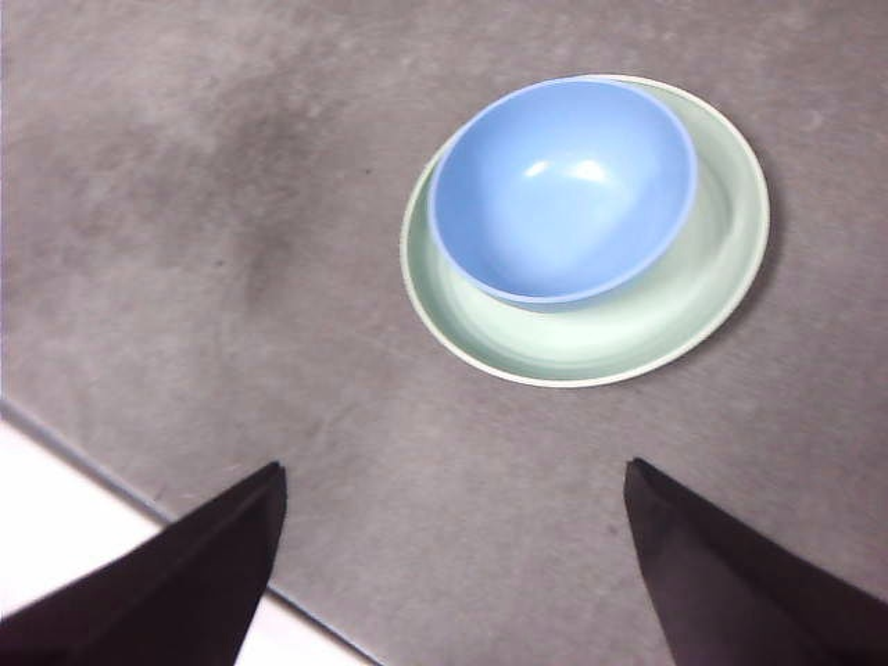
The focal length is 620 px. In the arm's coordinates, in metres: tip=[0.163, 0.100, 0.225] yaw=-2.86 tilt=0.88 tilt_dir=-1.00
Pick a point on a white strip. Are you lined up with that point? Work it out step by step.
White strip: pixel (83, 515)
Spot straight below the gripper: (592, 580)
Gap right in the image ≈ -0.305 m
Gap up in the image ≈ 0.042 m
Image right, in the arm's axes = (cos(yaw), sin(yaw)) = (cos(-2.86), sin(-2.86)) = (-0.961, -0.278)
Image up, in the arm's axes = (-sin(yaw), cos(yaw)) = (0.278, -0.961)
Move = gap right * image right + gap up * image up = -0.305 * (-0.961, -0.278) + 0.042 * (0.278, -0.961) = (0.305, 0.044) m
Goal = tip + move = (0.163, 0.100) + (0.305, 0.044) = (0.468, 0.144) m
Length of the move = sqrt(0.305^2 + 0.044^2) = 0.308 m
Lined up (within 0.02 m)? 0.308 >= 0.02, so no
